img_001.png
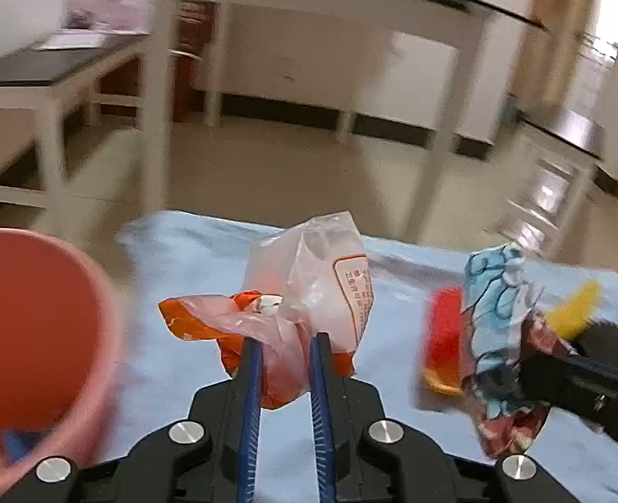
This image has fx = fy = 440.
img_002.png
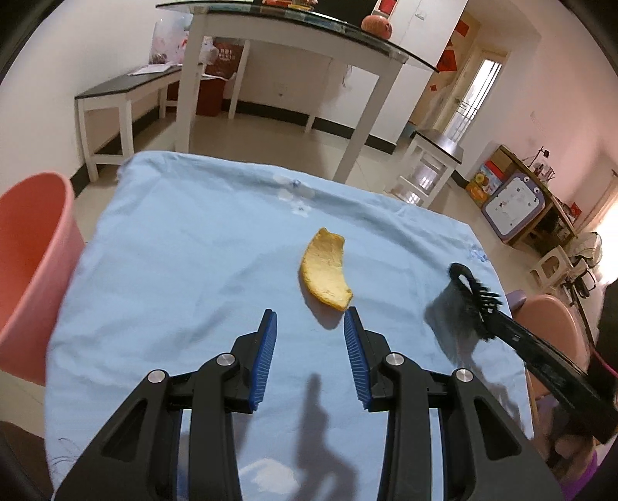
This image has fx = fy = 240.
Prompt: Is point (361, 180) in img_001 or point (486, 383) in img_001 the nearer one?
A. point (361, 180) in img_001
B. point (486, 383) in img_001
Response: B

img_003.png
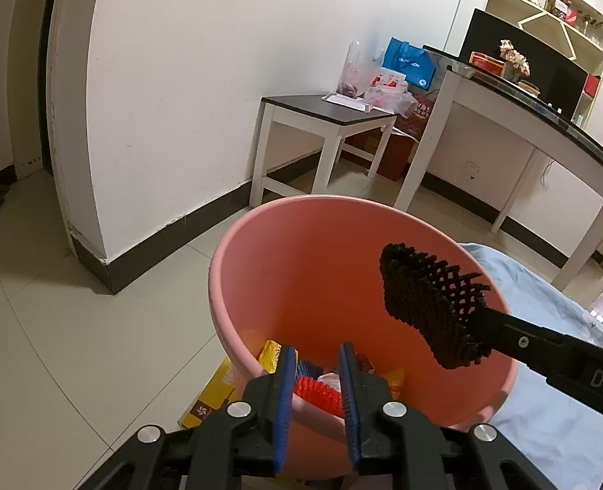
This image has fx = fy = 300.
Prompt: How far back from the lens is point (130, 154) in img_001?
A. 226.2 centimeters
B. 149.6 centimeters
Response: B

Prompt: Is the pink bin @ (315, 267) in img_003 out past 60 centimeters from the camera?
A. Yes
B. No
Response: B

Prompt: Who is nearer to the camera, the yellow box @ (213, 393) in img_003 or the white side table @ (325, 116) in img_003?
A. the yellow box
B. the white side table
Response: A

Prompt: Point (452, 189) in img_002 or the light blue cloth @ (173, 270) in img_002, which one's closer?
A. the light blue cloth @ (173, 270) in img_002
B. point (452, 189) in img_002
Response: A

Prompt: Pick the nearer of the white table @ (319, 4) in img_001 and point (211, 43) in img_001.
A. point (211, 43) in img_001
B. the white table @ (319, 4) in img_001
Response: B

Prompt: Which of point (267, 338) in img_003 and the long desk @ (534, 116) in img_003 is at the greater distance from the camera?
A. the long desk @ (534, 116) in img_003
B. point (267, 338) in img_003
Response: A

